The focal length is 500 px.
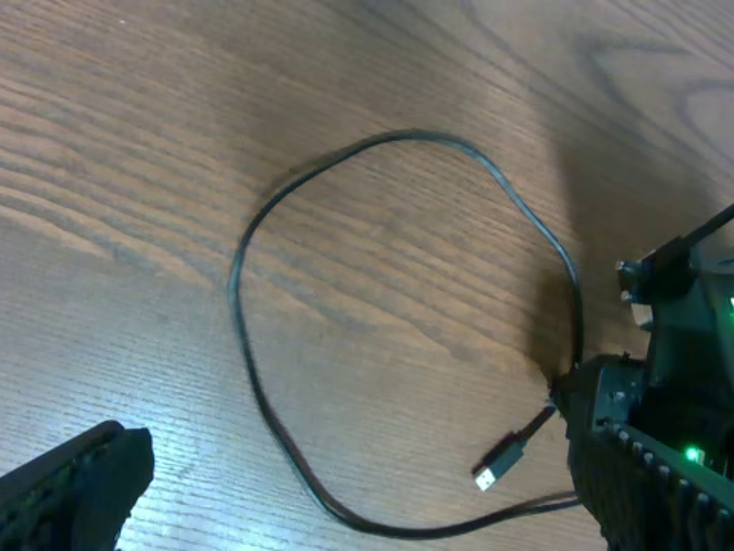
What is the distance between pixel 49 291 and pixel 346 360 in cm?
17.7

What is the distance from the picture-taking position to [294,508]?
12.22 inches

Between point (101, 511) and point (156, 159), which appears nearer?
point (101, 511)

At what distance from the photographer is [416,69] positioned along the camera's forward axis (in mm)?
338

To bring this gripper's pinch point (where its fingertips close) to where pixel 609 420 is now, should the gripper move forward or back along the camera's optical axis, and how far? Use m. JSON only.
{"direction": "forward", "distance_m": 0.158}

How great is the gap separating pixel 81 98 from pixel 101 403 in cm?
17.6

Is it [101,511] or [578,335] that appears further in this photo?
[578,335]

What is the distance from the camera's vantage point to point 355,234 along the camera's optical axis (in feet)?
1.063

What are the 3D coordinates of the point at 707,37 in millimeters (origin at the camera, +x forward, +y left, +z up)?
(403, -279, 195)

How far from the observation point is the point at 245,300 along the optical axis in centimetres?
30.6

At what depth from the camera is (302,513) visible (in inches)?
12.26

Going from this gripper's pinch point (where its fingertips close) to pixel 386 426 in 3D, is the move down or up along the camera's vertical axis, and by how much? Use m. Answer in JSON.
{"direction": "down", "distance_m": 0.065}

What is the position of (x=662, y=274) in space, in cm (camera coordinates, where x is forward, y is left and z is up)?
(26.5, -15.8, 0.0)

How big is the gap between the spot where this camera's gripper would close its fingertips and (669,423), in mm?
209

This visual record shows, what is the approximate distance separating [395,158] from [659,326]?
0.611 feet

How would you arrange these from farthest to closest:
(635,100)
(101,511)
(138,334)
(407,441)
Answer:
(635,100), (407,441), (138,334), (101,511)

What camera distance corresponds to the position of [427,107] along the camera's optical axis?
1.113 feet

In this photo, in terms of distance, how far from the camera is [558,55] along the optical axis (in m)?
0.367

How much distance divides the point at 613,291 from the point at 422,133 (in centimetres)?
18.7

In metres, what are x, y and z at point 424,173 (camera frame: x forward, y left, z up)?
(0.337, -0.039, 0.069)

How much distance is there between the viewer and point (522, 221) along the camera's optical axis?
0.355 m

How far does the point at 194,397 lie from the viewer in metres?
0.297

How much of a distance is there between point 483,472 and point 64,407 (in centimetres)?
26.6

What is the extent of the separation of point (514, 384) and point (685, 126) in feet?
0.827

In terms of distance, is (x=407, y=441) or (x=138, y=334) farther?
(x=407, y=441)

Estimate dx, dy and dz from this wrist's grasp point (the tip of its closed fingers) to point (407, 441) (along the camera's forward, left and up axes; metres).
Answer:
(0.235, -0.028, -0.076)

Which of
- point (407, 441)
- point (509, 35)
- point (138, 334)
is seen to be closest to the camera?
point (138, 334)
